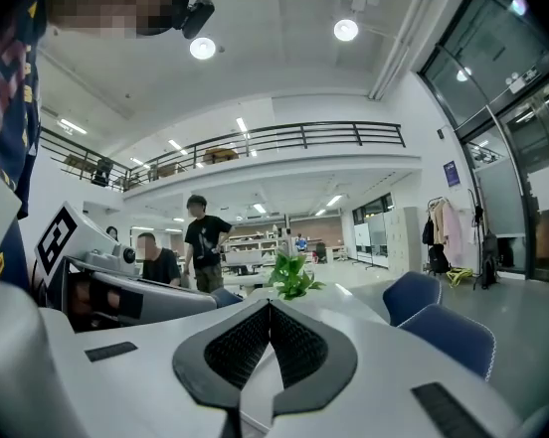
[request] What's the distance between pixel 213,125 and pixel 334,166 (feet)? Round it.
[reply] 15
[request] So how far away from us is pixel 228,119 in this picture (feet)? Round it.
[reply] 16
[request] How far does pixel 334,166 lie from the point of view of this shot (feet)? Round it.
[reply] 9
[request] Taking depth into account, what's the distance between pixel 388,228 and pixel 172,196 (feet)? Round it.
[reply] 19
